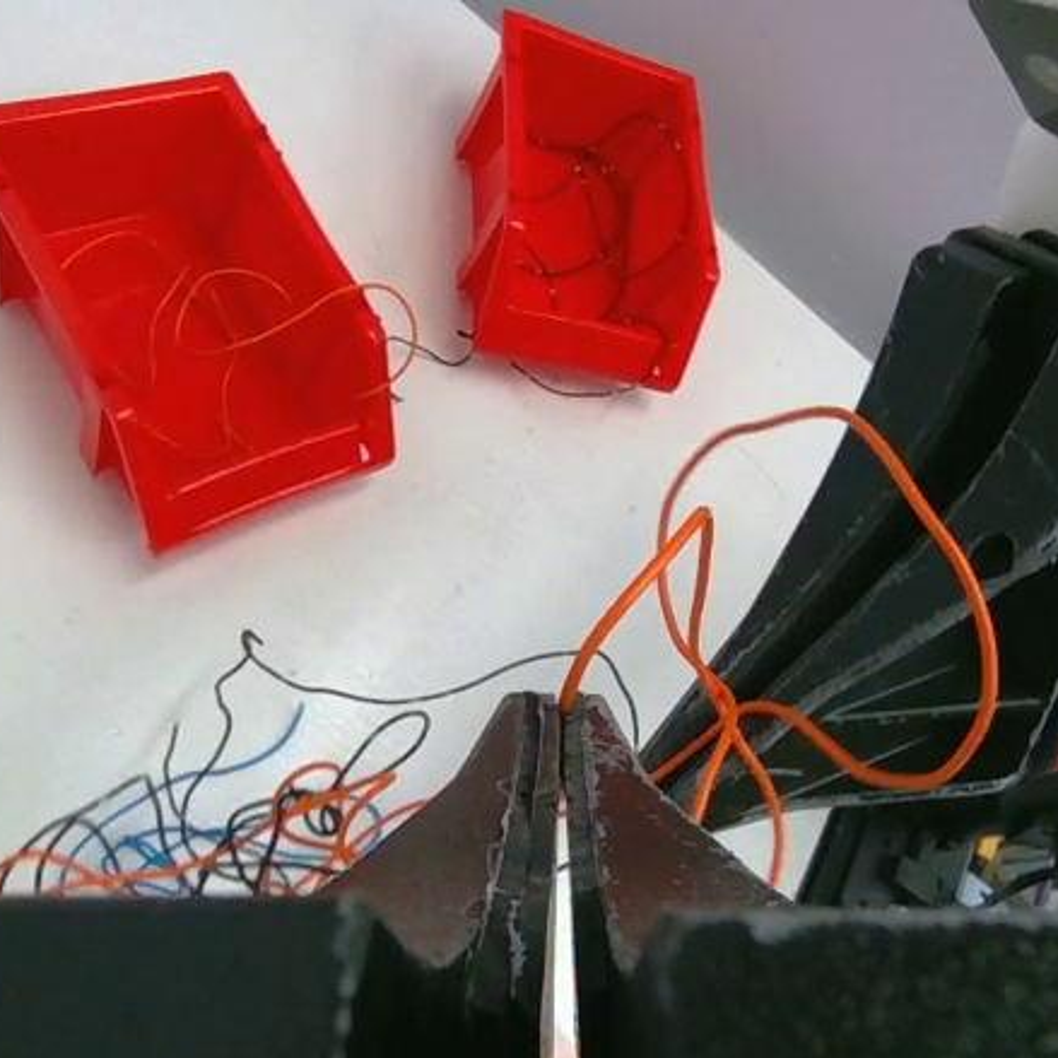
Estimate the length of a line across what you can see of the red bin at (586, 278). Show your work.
Real size ≈ 14.0 cm
Edge pixels: (469, 175), (711, 229)
Apparent size = √((711 - 469)² + (229 - 175)²) = 248 px
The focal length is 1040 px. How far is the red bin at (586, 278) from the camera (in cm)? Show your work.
Distance from the camera = focal length × real size / apparent size = 1040 × 14.0 / 248 = 58.7 cm
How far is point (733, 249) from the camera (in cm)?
67.7
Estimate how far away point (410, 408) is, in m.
0.530
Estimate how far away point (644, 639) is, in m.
0.548
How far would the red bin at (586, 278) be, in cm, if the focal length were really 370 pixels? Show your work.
Distance from the camera = focal length × real size / apparent size = 370 × 14.0 / 248 = 20.9 cm
